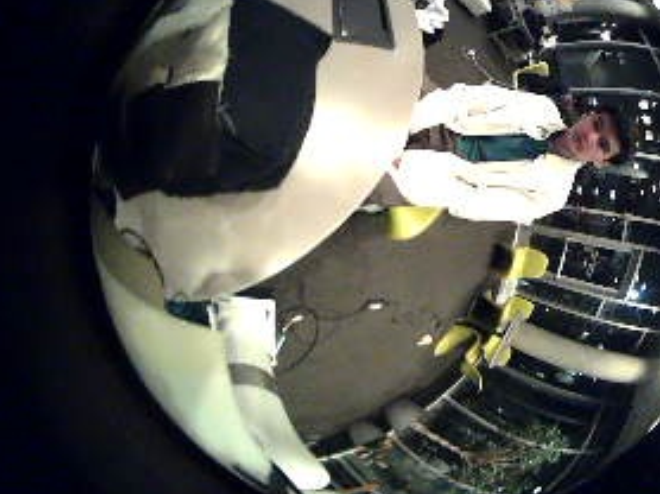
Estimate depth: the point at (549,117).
About 14.5 cm from the camera.
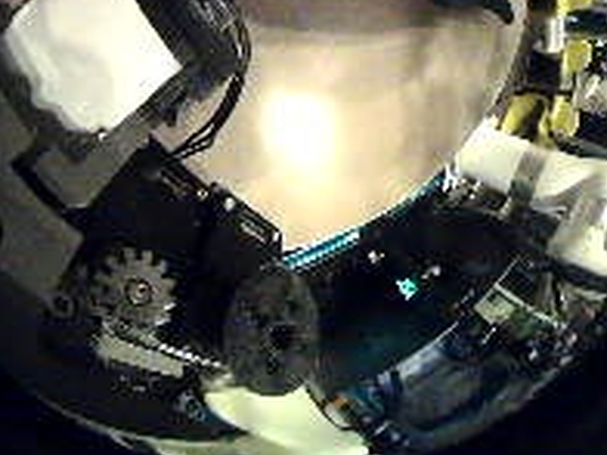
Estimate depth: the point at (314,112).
About 15.1 cm from the camera.
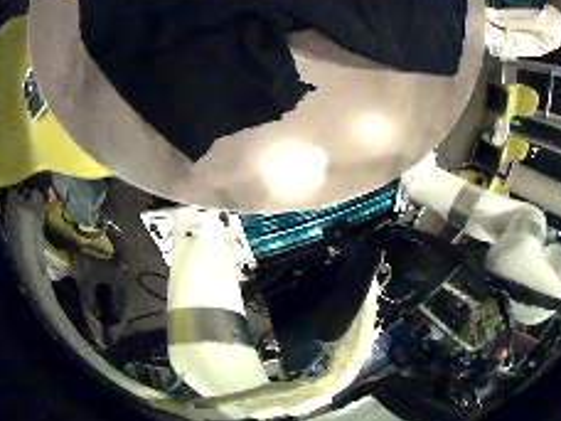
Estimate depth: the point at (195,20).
About 8.1 cm from the camera.
